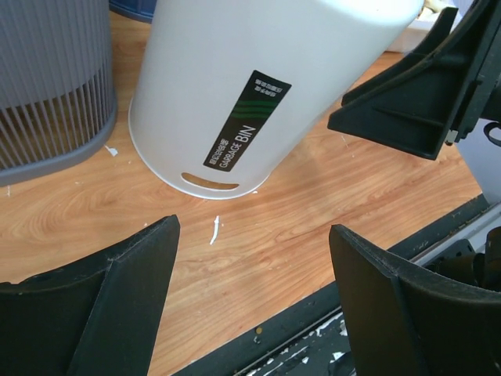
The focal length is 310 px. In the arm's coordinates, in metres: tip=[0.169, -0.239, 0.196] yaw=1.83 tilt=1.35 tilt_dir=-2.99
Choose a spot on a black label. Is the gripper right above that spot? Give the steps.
Black label: pixel (263, 93)
Where the gripper would land: (176, 282)
Error right in the image ≈ 0.008 m
Error up in the image ≈ 0.095 m
Image right, in the arm's axes = (cos(yaw), sin(yaw)) = (cos(1.83), sin(1.83)) = (-0.256, 0.967)
Image up, in the arm's axes = (-sin(yaw), cos(yaw)) = (-0.967, -0.256)
Move = error right · image right + error up · image up = 0.008 · (-0.256, 0.967) + 0.095 · (-0.967, -0.256) = (-0.094, -0.017) m
New position = tip + move = (0.169, -0.239) + (-0.094, -0.017) = (0.075, -0.256) m
Distance to move = √((-0.094)² + (-0.017)²) = 0.096 m
Lined up (within 0.02 m)? 0.096 ≥ 0.02, so no
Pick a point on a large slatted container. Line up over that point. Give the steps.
Large slatted container: pixel (58, 101)
Where the gripper would land: (176, 282)
Error right in the image ≈ -0.116 m
Error up in the image ≈ 0.093 m
Image right, in the arm's axes = (cos(yaw), sin(yaw)) = (cos(1.83), sin(1.83)) = (-0.256, 0.967)
Image up, in the arm's axes = (-sin(yaw), cos(yaw)) = (-0.967, -0.256)
Move = error right · image right + error up · image up = -0.116 · (-0.256, 0.967) + 0.093 · (-0.967, -0.256) = (-0.060, -0.136) m
New position = tip + move = (0.169, -0.239) + (-0.060, -0.136) = (0.109, -0.375) m
Distance to move = √((-0.060)² + (-0.136)²) = 0.149 m
Lined up already (within 0.02 m)? 0.149 ≥ 0.02, so no
